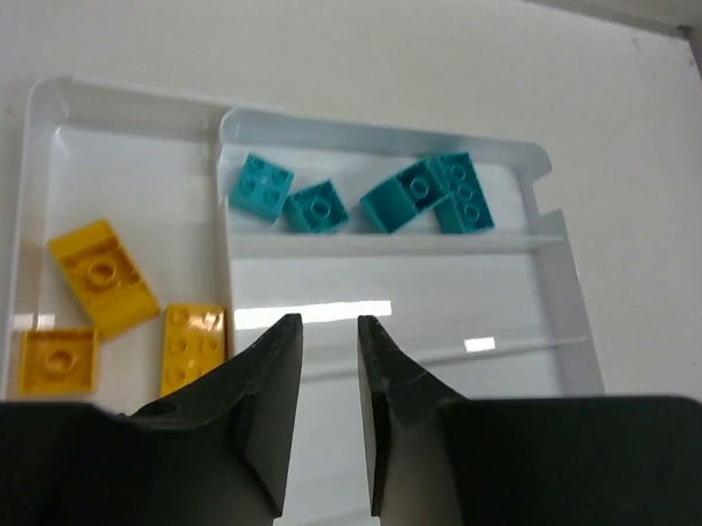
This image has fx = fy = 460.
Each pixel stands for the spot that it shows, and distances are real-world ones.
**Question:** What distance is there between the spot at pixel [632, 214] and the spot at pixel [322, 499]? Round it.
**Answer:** 40 cm

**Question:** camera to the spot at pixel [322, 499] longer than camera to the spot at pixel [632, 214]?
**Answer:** no

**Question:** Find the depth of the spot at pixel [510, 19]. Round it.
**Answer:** 46 cm

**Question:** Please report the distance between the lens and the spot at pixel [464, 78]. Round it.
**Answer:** 41 cm

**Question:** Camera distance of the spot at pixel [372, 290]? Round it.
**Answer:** 32 cm

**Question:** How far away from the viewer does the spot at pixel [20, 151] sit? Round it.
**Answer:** 26 cm

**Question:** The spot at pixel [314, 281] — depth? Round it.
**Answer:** 30 cm

